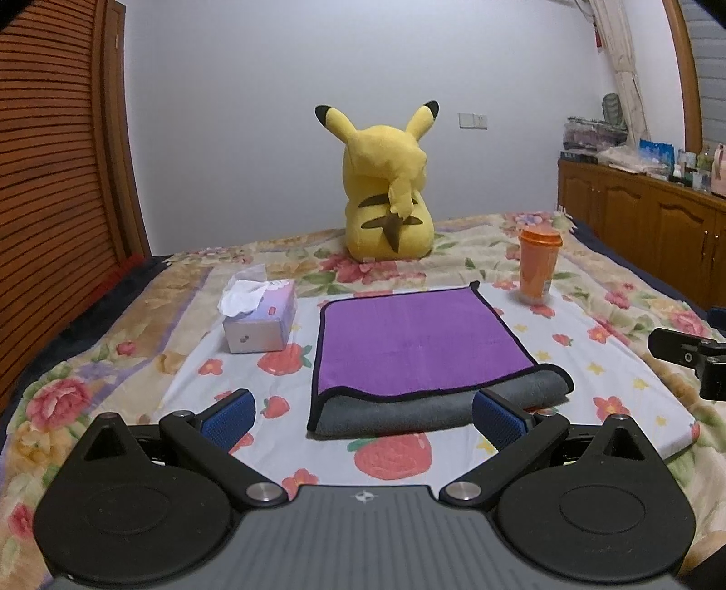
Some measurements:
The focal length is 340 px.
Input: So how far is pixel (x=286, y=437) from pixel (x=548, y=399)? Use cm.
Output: Straight line: 29.6 cm.
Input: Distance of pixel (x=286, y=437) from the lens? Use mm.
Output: 339 mm.
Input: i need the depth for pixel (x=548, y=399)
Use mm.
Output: That's 338 mm.
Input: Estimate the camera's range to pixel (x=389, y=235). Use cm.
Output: I'd say 79.8 cm.
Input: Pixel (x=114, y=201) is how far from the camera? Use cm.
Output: Depth: 73.4 cm.
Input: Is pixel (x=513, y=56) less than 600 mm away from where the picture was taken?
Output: No.
